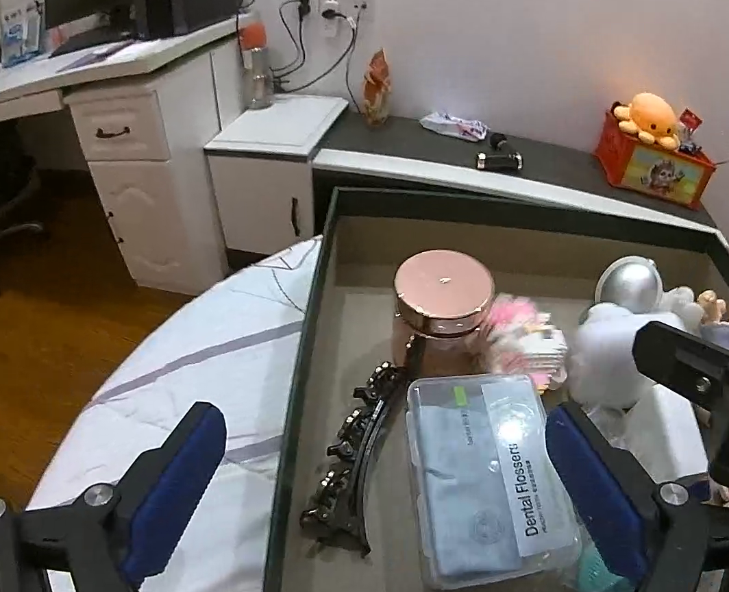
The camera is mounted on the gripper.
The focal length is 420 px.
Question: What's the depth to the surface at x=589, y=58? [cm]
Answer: 95.6

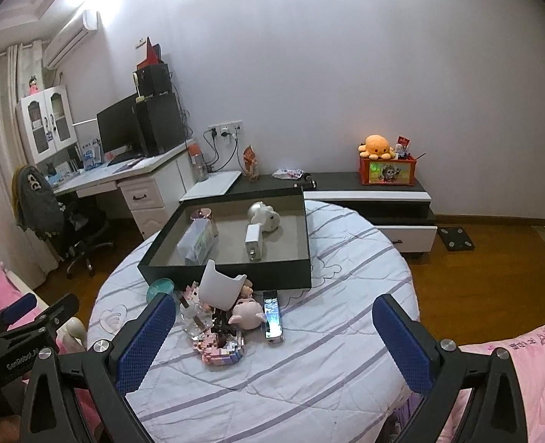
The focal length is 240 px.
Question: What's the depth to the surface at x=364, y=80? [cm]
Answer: 114.6

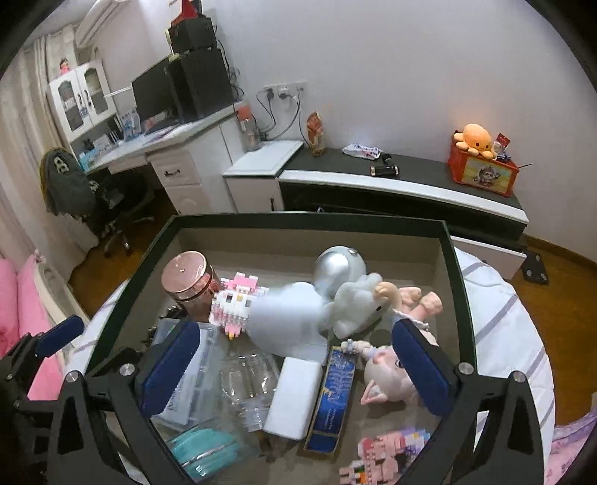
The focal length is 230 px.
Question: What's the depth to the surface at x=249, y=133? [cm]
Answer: 111.3

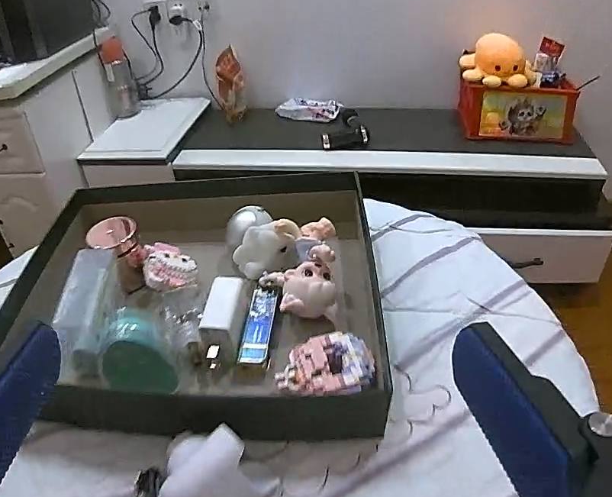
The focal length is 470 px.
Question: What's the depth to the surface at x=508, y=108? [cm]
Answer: 113.8

